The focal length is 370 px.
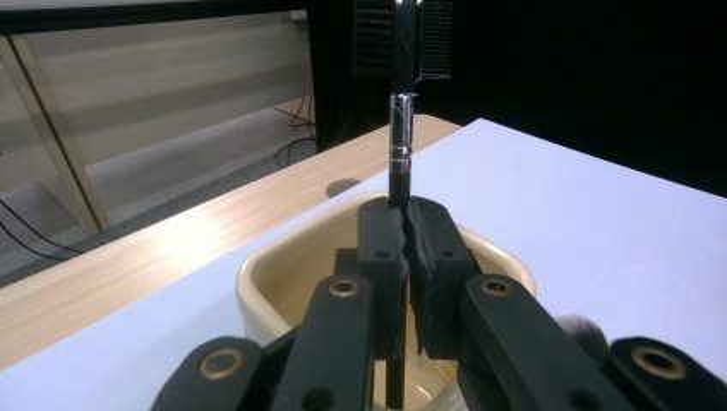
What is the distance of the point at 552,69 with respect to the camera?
767 mm

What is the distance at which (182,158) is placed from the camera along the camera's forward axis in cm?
165.3

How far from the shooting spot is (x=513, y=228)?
32.4cm

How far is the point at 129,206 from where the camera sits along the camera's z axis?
4.524ft

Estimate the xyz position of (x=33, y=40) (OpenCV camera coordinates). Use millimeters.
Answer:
(-856, -430, 958)

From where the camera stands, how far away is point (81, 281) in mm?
276

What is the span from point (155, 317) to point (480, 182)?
30.9 centimetres

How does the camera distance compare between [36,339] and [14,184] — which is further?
[14,184]

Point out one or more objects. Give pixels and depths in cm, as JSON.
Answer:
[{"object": "cup", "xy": [259, 285], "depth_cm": 12.3}]

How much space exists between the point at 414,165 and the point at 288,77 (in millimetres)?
1391

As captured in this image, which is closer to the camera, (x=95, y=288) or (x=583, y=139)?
(x=95, y=288)

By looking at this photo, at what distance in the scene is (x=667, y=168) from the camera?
68.3 centimetres

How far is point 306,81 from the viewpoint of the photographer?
1.723m

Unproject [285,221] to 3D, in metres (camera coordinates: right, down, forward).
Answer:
(-0.074, 0.015, 0.350)

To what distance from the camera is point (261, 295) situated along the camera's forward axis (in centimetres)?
11.4

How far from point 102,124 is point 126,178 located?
40.7cm

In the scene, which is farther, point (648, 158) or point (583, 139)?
point (583, 139)

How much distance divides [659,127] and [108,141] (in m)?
1.449
